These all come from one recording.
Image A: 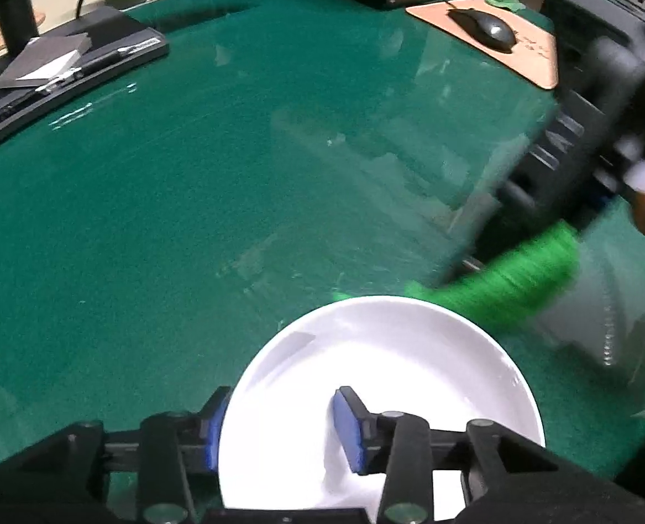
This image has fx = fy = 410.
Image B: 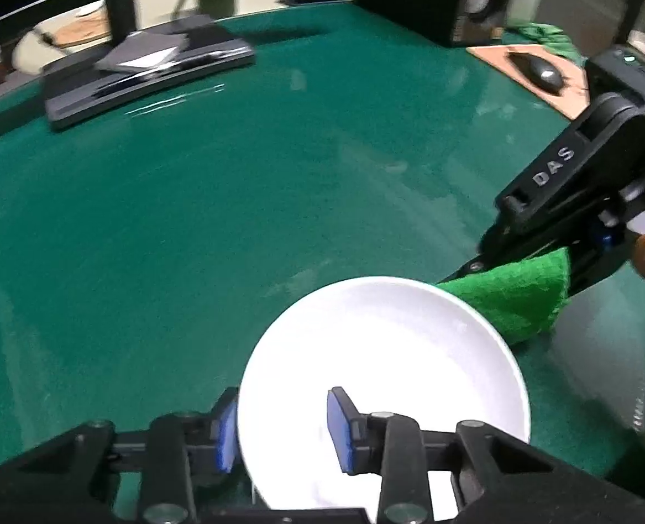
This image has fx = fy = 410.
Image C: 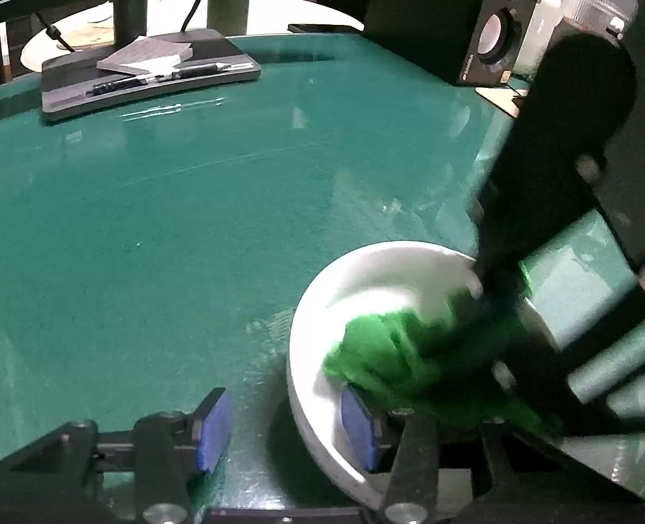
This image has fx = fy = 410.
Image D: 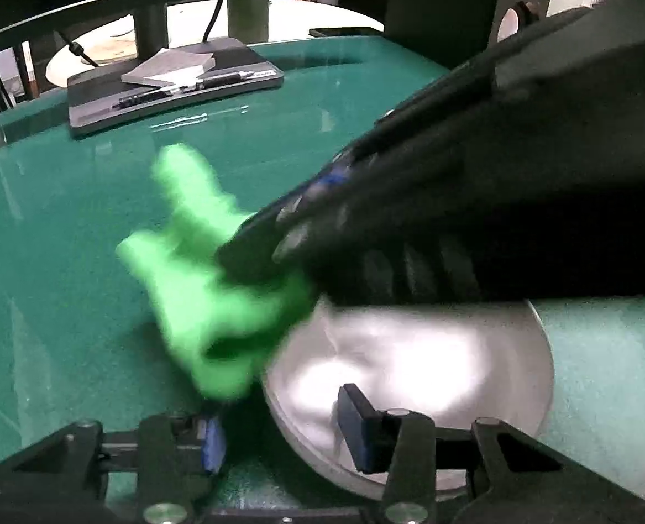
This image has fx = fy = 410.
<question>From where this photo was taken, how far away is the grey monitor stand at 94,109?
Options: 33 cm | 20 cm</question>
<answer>33 cm</answer>
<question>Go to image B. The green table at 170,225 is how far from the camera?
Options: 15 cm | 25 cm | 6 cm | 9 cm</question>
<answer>25 cm</answer>
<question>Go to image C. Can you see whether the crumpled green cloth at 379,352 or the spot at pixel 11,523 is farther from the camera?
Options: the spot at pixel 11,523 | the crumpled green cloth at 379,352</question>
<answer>the crumpled green cloth at 379,352</answer>
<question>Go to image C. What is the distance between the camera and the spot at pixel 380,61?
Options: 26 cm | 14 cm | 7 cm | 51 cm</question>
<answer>51 cm</answer>
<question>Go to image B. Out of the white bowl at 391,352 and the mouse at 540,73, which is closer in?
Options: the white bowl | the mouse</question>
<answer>the white bowl</answer>
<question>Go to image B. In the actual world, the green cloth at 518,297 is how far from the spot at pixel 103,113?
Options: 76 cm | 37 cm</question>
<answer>37 cm</answer>
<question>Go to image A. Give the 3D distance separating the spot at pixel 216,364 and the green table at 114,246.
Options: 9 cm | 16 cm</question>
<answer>9 cm</answer>
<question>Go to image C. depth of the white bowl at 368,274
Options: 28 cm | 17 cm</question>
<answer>17 cm</answer>
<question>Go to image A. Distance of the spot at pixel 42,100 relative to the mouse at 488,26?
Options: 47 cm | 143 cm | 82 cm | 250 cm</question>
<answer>47 cm</answer>
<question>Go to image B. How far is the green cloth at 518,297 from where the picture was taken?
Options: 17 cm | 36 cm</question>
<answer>17 cm</answer>
